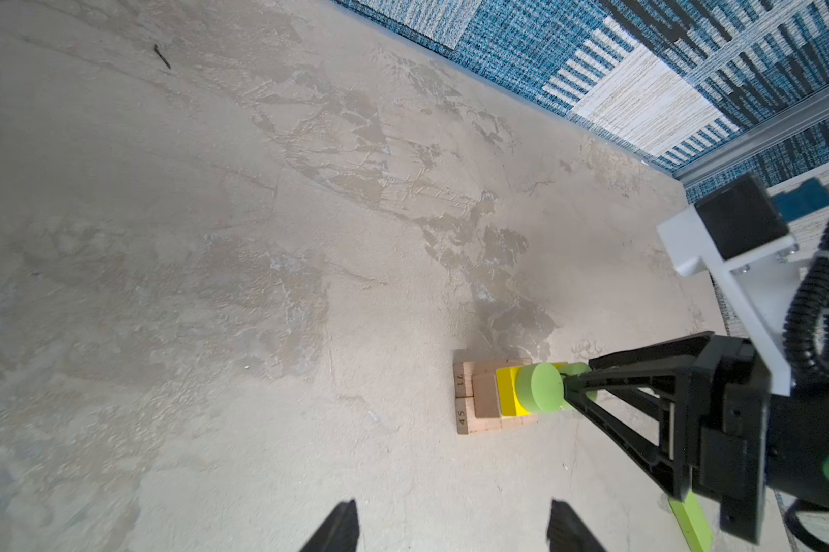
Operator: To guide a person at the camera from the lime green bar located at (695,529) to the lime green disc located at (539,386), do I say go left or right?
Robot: Left.
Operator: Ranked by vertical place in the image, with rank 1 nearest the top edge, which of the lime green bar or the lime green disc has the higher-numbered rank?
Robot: The lime green bar.
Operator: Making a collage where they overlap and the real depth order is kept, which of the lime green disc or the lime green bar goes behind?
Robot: The lime green bar.
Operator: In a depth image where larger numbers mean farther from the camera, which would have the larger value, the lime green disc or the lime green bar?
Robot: The lime green bar.
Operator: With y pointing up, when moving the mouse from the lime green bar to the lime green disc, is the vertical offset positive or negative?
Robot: Positive.
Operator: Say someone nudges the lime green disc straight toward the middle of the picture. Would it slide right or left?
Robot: Left.
